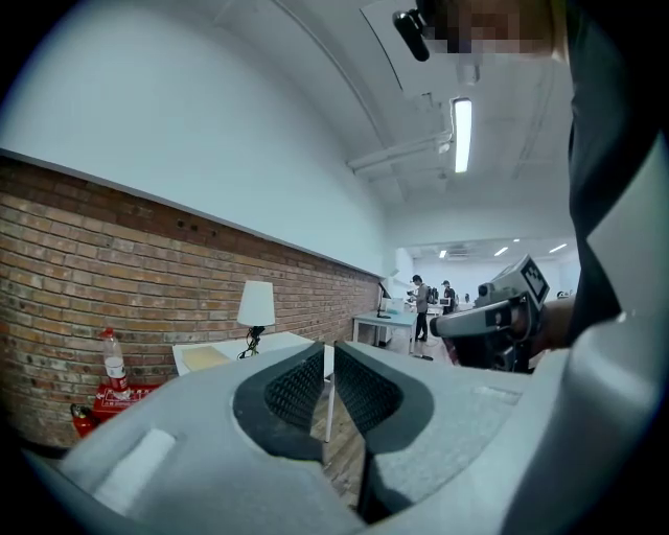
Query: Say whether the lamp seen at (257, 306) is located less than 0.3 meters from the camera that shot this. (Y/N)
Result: N
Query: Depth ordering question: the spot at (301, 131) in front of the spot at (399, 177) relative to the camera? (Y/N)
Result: Y
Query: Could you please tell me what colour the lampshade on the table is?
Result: The lampshade is white.
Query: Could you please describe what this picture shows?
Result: This is a wide-angle view past a gripper's jaws into a bright indoor room, with a brick wall, tables, a lamp, a bottle on the left, and people in the background.
